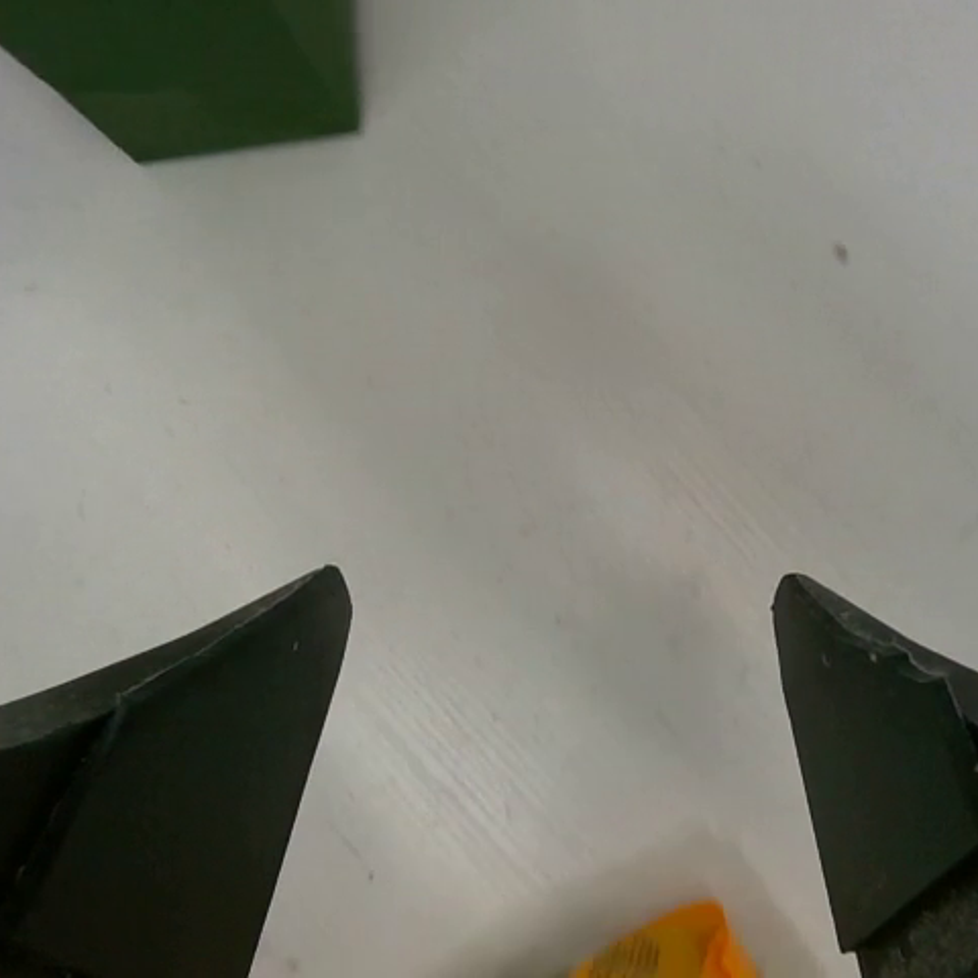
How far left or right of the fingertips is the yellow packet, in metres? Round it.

Right: 0.04m.

